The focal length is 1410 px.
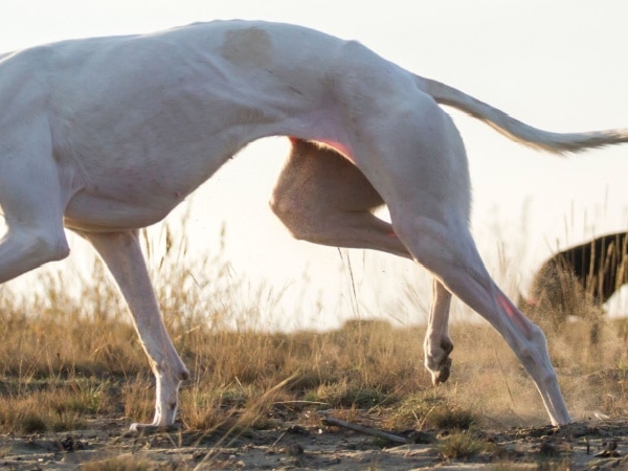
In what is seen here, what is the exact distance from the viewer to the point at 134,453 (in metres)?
5.24

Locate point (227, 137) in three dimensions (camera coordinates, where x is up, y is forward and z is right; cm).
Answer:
(43, 613, -38)

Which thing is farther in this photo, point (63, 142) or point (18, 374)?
point (18, 374)

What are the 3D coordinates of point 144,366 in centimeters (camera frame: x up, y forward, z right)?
(-80, 850, -102)

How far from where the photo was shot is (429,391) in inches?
296

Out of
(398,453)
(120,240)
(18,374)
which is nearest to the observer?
(398,453)

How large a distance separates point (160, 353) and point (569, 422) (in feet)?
5.98

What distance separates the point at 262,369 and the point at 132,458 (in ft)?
11.6

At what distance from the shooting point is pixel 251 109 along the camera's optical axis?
6.09 m

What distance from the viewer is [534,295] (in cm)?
997

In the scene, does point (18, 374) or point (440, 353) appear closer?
point (440, 353)

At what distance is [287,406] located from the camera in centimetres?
732

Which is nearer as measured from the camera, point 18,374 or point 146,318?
point 146,318

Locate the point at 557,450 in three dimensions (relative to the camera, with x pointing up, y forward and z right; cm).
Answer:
(-79, 522, 89)

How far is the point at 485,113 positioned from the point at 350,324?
3430 mm

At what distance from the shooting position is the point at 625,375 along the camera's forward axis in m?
8.37

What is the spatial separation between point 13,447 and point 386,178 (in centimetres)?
192

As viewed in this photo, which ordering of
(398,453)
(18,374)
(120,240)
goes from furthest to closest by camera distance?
(18,374)
(120,240)
(398,453)

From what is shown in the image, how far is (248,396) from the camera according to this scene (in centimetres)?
733

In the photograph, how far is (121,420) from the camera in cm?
677

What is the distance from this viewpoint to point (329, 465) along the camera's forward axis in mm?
5131

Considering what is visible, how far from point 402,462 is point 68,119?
1.99 m

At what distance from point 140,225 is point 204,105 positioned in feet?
1.96
